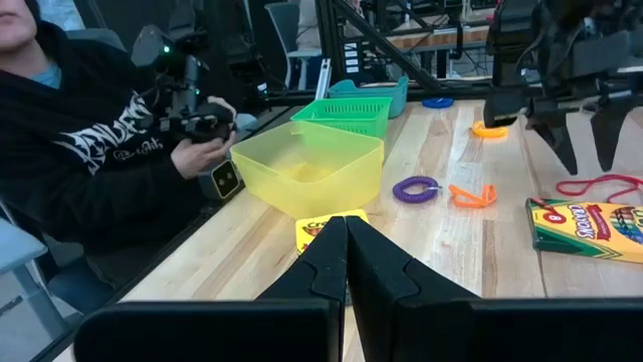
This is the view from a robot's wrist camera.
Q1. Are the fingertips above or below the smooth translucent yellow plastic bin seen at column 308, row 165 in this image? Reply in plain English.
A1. The fingertips appear below the smooth translucent yellow plastic bin seen at column 308, row 165 in the image.

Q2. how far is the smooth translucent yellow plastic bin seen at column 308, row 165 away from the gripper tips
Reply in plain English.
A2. Estimated at 40.2 cm.

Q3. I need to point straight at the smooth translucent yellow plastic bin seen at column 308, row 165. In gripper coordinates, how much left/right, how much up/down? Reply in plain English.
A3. It's 2.8 cm to the left and 10.1 cm down.

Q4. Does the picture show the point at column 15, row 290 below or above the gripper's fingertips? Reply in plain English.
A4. The point at column 15, row 290 appears below the gripper's fingertips in the picture.

